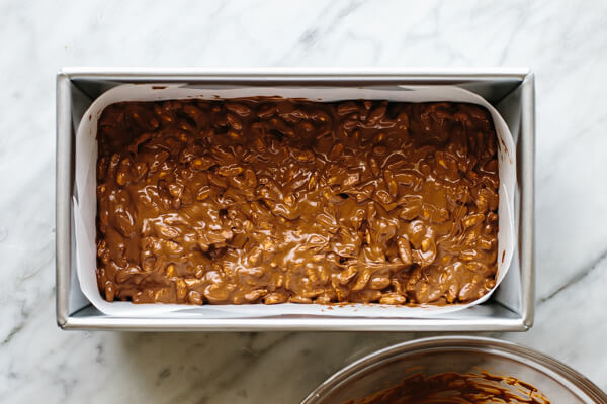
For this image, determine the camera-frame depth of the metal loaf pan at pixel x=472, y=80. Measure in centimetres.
38.4cm.
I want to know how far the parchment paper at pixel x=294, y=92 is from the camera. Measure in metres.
0.400m.
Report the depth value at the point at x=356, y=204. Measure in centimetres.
42.5cm.
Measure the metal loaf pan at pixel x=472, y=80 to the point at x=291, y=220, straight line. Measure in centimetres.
12.0cm.
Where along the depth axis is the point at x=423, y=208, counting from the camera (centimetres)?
42.2cm.
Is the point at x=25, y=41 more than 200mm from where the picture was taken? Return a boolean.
True
